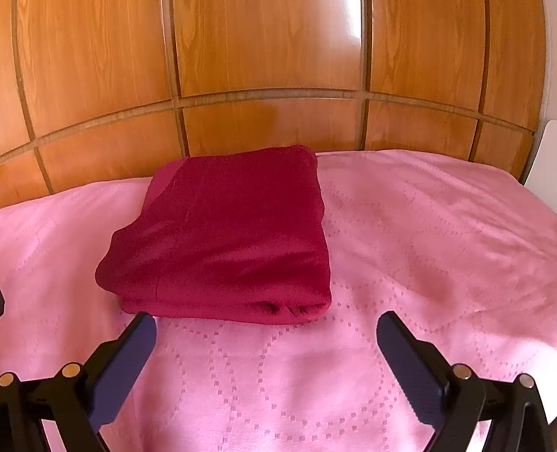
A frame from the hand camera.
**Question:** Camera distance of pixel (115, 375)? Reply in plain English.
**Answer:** Close to 6.5 cm.

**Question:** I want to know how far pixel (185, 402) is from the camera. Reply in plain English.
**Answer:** Around 15.7 cm.

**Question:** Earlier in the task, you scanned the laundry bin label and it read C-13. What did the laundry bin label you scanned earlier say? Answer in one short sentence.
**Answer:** The laundry bin label said C-13.

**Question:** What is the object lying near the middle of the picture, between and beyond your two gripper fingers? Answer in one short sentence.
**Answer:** It is a folded piece of dark red fabric, possibly a garment.

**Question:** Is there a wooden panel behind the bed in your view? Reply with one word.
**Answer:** Yes

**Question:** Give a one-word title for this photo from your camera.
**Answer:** Bedroom

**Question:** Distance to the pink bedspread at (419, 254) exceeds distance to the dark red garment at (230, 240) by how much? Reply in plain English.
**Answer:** Looks like 5.9 cm.

